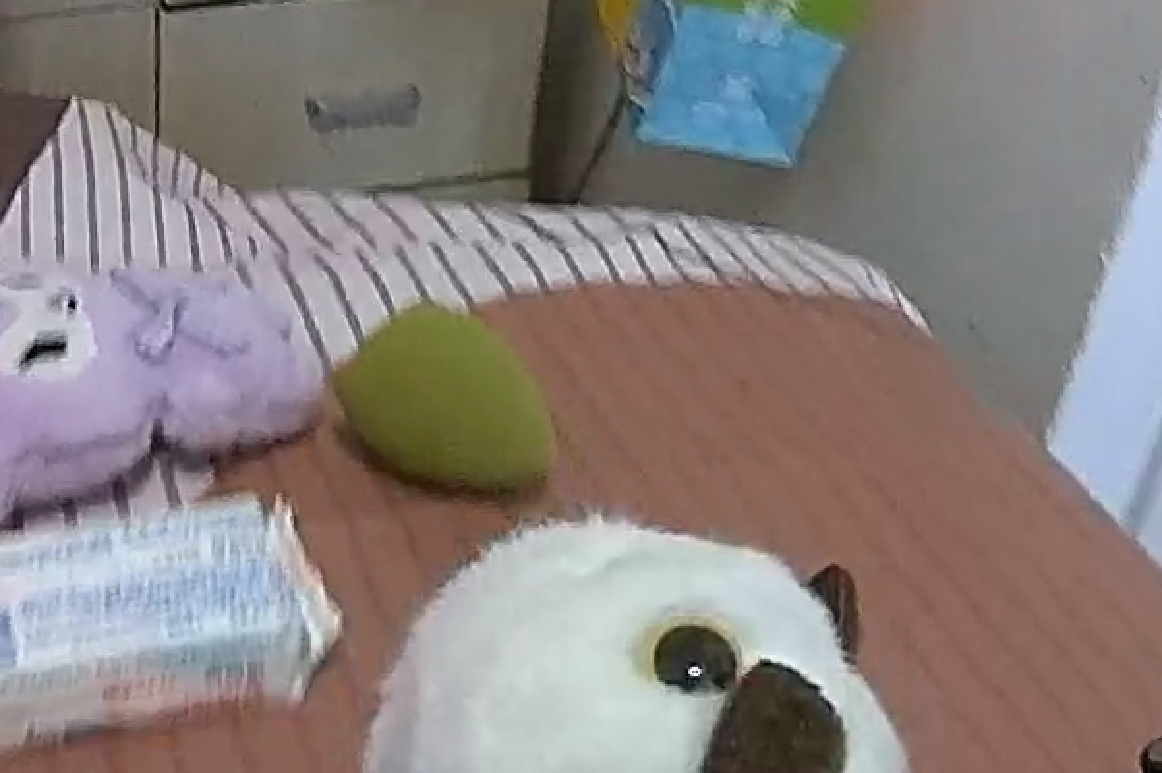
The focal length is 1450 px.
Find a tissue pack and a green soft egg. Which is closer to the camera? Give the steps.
Tissue pack: at (118, 630), depth ≈ 25.5 cm
Green soft egg: at (447, 418), depth ≈ 32.7 cm
Depths: 25.5 < 32.7
Closer to the camera: tissue pack
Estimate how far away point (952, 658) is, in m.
0.320
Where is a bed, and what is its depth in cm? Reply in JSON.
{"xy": [805, 457], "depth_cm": 37.9}
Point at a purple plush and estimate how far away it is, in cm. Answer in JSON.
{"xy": [89, 389], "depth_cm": 29.8}
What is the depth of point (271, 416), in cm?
32.8
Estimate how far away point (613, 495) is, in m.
0.347
